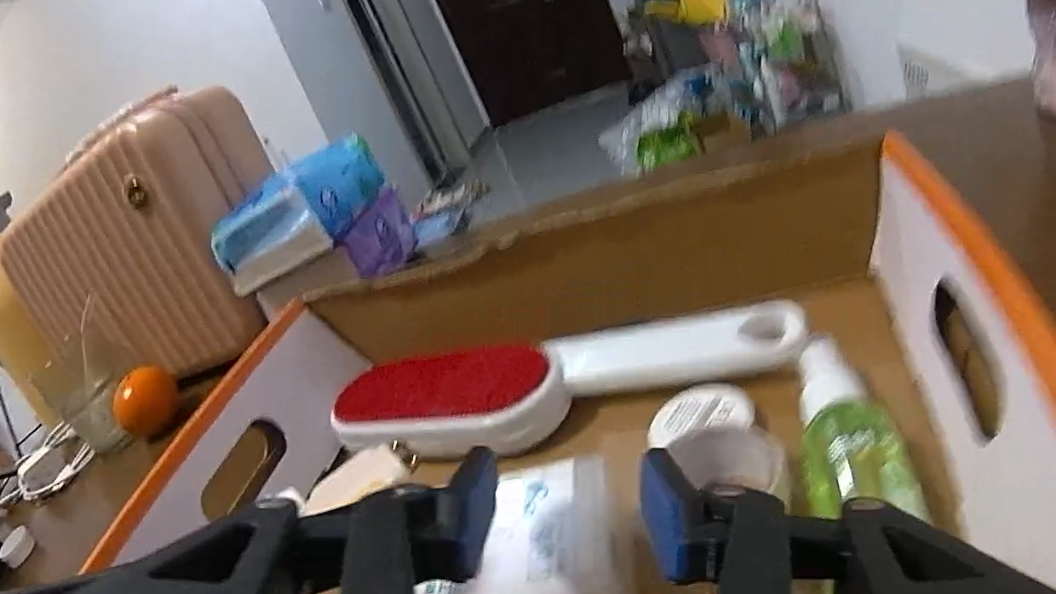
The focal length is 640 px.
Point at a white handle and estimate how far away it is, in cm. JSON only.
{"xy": [752, 338], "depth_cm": 24.9}
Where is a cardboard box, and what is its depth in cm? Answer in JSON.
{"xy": [861, 234], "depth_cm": 26.6}
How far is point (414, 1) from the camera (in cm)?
398.7
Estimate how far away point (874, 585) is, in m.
0.06
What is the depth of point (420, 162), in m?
3.51
